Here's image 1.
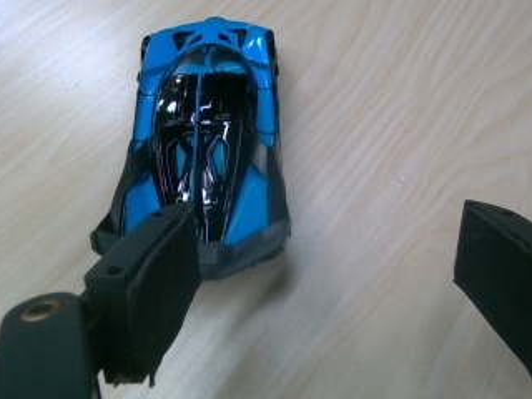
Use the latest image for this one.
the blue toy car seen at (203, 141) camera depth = 5.6 in
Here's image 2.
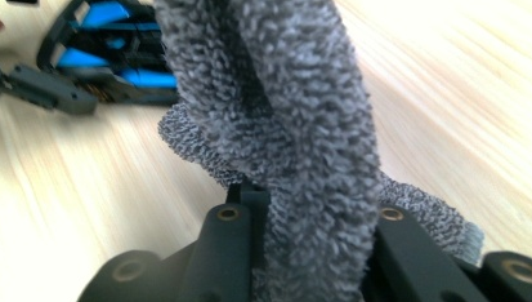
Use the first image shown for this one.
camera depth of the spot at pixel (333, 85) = 7.7 in
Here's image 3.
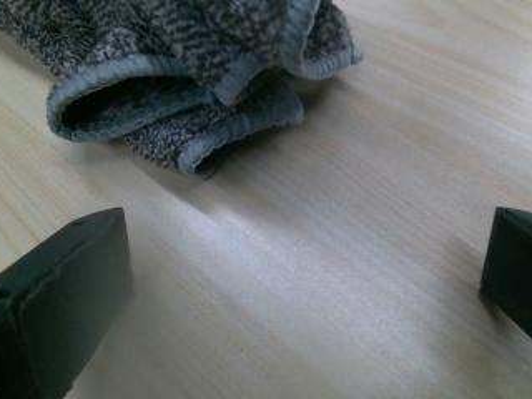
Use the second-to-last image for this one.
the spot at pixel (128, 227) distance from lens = 5.8 in
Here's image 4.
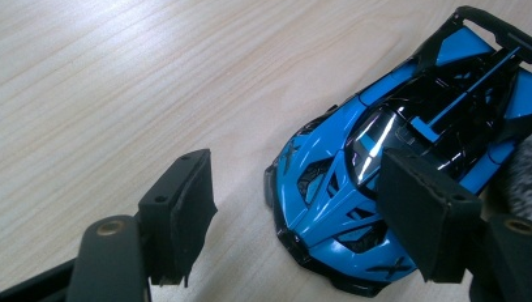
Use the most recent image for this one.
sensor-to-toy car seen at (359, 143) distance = 4.5 in
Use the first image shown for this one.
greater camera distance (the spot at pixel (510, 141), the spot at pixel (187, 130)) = the spot at pixel (510, 141)
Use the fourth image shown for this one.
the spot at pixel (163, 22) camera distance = 6.8 in
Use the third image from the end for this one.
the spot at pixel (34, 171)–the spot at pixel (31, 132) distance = 1.2 in
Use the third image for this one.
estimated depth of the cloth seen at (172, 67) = 3.7 in
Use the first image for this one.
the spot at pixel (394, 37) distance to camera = 8.3 in
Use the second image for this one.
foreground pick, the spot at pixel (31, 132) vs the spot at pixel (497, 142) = the spot at pixel (497, 142)
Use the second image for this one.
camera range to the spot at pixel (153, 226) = 5.8 in
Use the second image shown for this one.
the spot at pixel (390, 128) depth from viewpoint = 6.2 in
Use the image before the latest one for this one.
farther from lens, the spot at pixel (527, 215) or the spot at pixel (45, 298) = the spot at pixel (527, 215)
